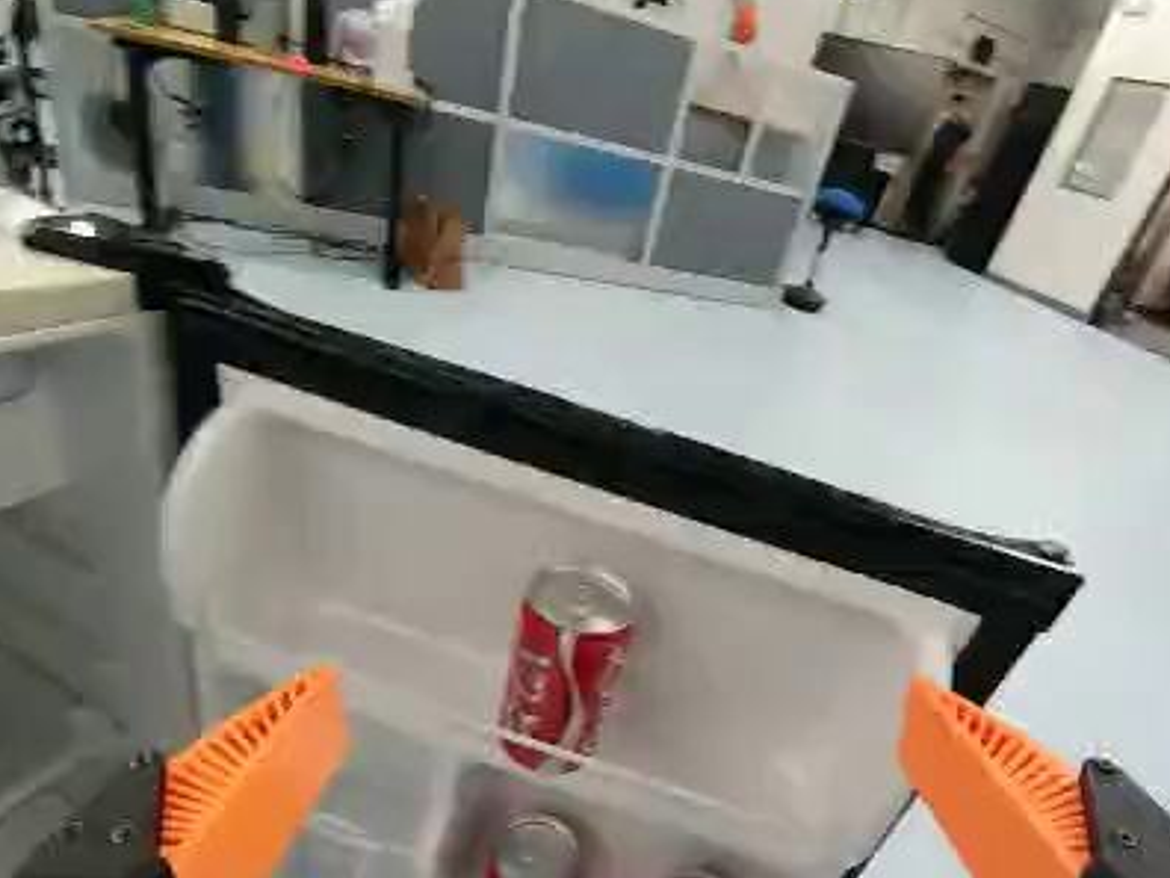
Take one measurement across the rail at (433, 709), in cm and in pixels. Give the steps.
Physical size ≈ 34.1 cm
Opposite edges: (212, 628), (827, 855)
Apparent size = sqrt((827 - 212)^2 + (855 - 628)^2) = 656 px
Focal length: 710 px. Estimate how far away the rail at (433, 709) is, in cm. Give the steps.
Distance from the camera = focal length * physical size / apparent size = 710 * 34.1 / 656 = 36.9 cm
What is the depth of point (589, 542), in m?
0.363
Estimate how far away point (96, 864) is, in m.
0.108
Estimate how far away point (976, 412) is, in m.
3.425
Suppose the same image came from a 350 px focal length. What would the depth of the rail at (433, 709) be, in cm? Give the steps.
Distance from the camera = focal length * physical size / apparent size = 350 * 34.1 / 656 = 18.2 cm
